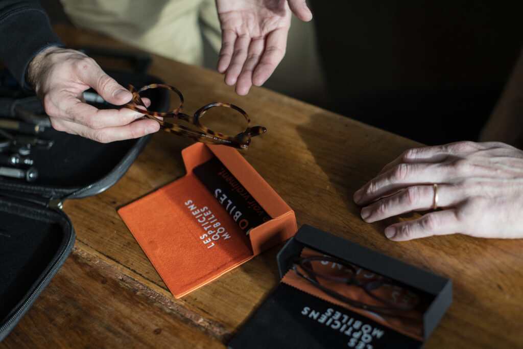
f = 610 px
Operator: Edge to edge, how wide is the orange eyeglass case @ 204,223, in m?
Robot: Around 0.145 m
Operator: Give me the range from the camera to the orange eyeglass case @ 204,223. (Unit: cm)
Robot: Around 61.3 cm
